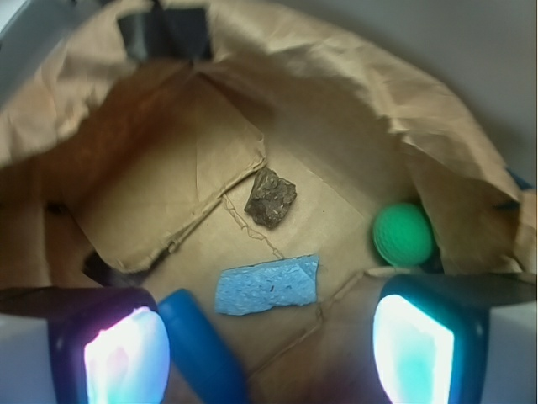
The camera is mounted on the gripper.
### Which half of the photo would you search to find the green ball, left or right?
right

### After turning this image a quarter turn clockwise, is the pale-blue sponge below or above the green ball?
above

